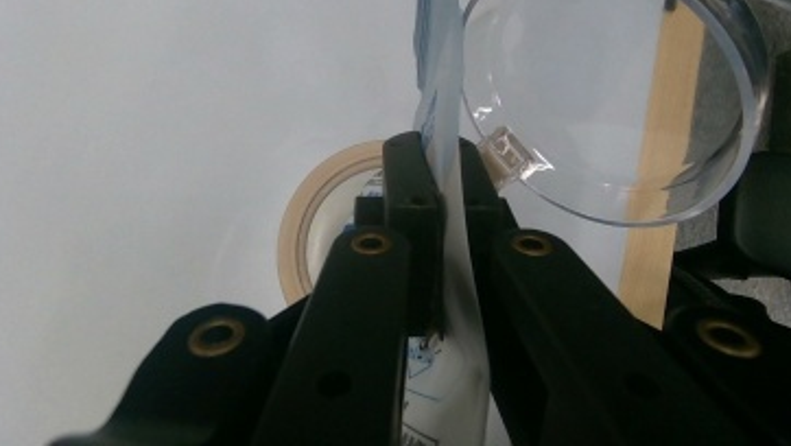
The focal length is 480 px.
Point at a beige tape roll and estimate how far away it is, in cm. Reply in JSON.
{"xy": [320, 204], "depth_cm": 16.5}
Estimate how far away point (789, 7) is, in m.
1.18
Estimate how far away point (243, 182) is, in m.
0.25
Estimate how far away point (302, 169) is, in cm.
25.7
